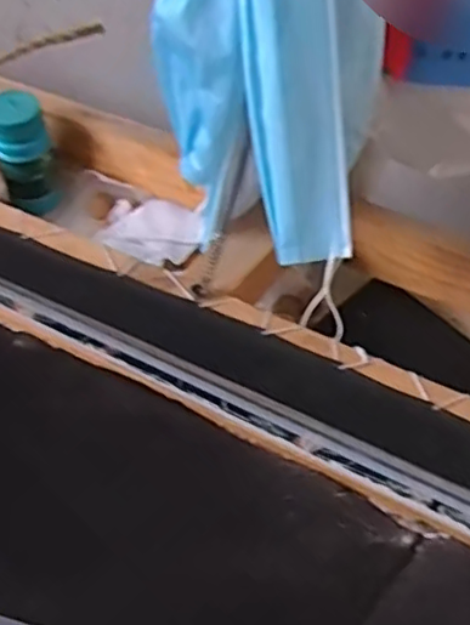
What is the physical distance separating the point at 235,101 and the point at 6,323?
241mm

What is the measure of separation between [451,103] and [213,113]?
156mm

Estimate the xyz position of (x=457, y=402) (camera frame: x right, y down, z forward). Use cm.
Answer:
(12.3, 5.1, 39.7)

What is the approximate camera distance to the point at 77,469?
0.53 m

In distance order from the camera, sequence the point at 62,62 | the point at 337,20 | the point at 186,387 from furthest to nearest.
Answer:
1. the point at 62,62
2. the point at 186,387
3. the point at 337,20

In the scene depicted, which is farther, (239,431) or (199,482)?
(199,482)

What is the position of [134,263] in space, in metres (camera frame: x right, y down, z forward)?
(-0.066, -0.030, 0.467)

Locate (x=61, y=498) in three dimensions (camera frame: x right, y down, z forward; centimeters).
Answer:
(-13.4, 14.3, 53.0)

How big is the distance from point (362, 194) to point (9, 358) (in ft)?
0.94

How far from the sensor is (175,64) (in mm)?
450

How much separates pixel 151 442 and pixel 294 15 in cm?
30.1

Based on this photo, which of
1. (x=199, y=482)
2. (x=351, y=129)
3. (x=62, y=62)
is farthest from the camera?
(x=62, y=62)

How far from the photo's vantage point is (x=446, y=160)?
0.51m

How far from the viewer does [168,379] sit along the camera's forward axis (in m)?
0.49

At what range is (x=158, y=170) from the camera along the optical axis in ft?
1.91

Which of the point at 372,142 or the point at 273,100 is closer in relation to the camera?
the point at 273,100

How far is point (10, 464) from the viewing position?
1.678ft

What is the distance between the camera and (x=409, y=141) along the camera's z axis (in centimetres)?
50.7

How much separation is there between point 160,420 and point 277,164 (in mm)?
212

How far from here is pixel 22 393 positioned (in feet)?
1.67

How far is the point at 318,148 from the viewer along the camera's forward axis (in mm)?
410

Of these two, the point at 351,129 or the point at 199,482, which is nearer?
the point at 351,129

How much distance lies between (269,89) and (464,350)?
0.837 feet
